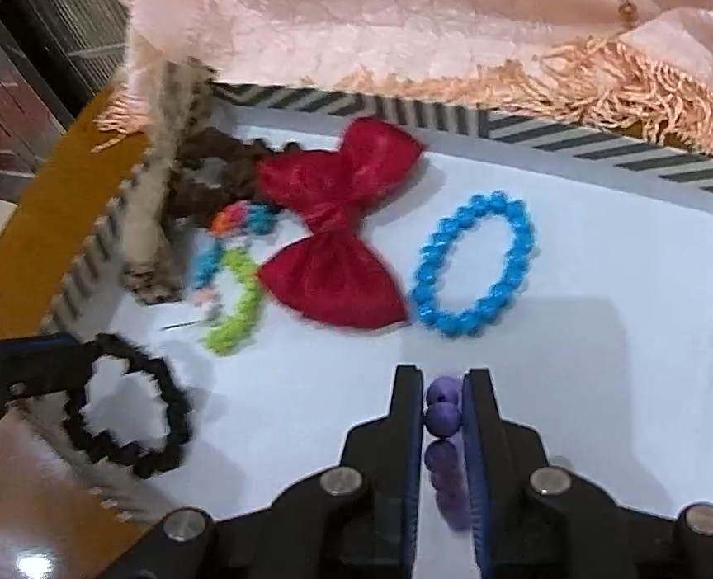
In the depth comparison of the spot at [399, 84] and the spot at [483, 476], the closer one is the spot at [483, 476].
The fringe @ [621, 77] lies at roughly 24 cm from the camera.
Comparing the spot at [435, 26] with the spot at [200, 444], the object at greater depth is the spot at [435, 26].
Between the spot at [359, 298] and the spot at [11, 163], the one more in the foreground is the spot at [359, 298].
